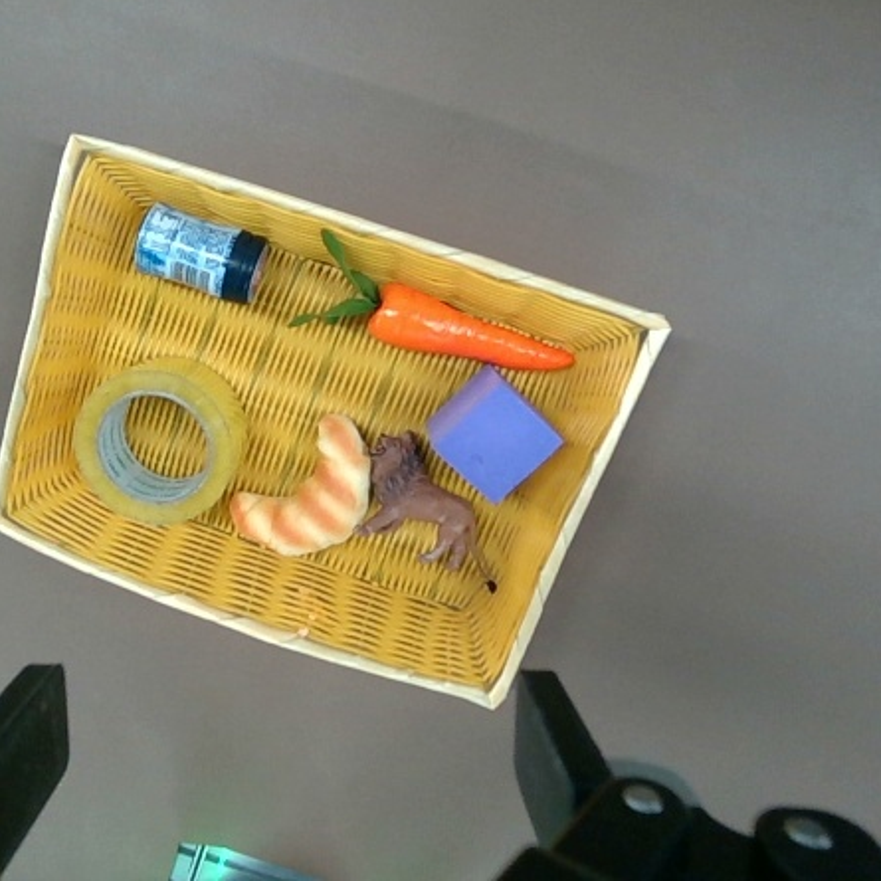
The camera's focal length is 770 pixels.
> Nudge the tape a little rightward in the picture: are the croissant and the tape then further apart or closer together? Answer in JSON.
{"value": "closer together"}
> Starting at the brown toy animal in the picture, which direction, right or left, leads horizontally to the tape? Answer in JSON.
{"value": "left"}
